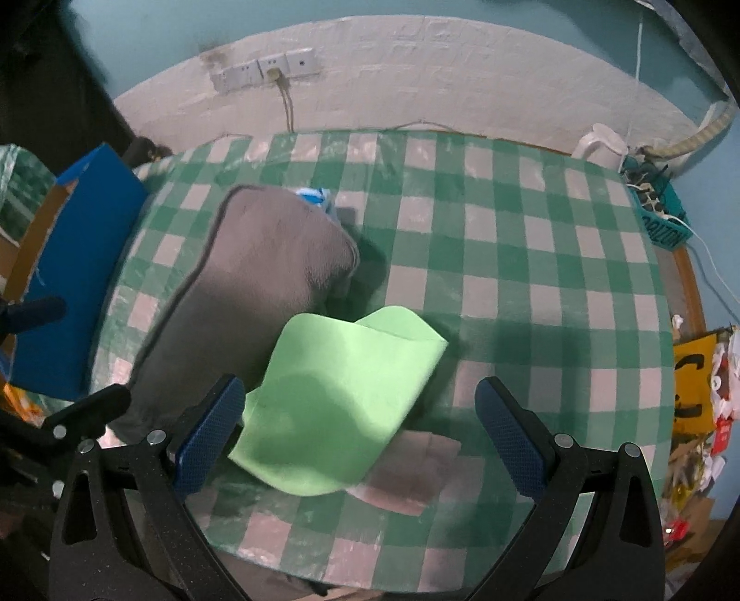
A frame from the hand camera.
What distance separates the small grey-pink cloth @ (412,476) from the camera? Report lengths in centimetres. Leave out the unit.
12.9
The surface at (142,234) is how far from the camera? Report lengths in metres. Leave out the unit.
0.250
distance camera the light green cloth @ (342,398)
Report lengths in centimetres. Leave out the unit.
14.2
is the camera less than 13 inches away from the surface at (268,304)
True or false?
true
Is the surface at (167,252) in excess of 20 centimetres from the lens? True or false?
true
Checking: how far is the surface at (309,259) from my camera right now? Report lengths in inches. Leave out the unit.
6.7
